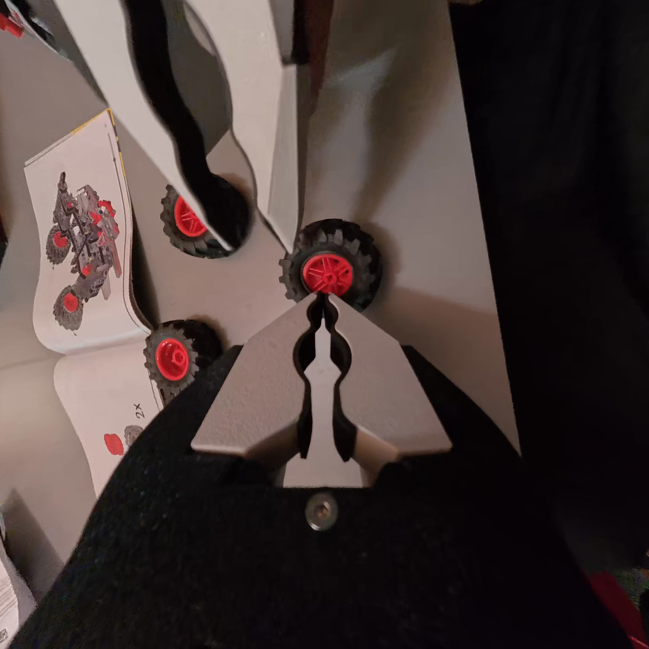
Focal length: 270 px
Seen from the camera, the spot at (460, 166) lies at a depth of 14.6 centimeters.
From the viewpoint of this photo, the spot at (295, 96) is 8.0 centimeters away.
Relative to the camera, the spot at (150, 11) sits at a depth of 8.4 centimeters.
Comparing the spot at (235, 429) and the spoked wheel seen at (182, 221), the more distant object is the spoked wheel seen at (182, 221).
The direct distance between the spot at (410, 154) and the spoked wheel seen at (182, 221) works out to 15.1 centimeters.
